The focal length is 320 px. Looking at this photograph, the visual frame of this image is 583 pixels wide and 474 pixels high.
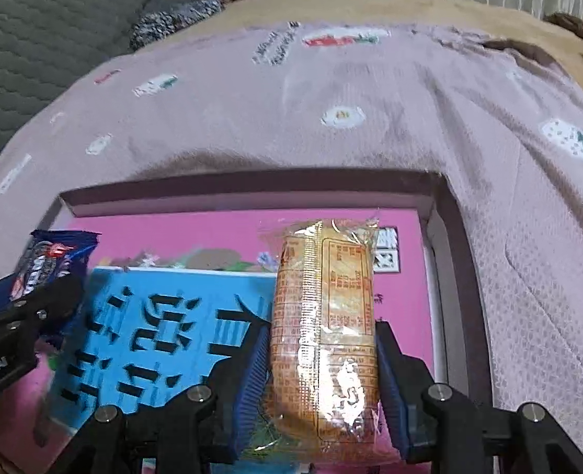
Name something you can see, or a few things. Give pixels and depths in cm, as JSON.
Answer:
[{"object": "wafer pack", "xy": [323, 338], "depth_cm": 10.1}]

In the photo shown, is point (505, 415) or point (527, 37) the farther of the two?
point (527, 37)

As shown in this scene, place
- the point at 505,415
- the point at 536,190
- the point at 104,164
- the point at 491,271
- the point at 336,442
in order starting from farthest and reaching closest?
1. the point at 104,164
2. the point at 536,190
3. the point at 491,271
4. the point at 336,442
5. the point at 505,415

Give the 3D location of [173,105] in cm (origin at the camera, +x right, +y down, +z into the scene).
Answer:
(-13.8, -15.1, 33.3)

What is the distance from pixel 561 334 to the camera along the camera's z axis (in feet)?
0.38

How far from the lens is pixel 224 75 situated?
372 mm

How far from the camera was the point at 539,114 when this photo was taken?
0.783ft

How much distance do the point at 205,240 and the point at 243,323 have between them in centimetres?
6.5

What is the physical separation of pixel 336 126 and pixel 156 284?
0.18 m

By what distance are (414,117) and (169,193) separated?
0.20 meters

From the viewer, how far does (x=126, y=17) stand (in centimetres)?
77.8

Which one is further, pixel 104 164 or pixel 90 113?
pixel 90 113

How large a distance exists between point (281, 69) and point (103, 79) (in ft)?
1.40

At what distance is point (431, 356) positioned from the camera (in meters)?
0.13

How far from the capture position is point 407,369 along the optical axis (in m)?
0.08

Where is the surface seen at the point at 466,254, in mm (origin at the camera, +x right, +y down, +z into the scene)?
(82, 8, 135)

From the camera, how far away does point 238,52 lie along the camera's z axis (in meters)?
0.43

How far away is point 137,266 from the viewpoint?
0.648ft
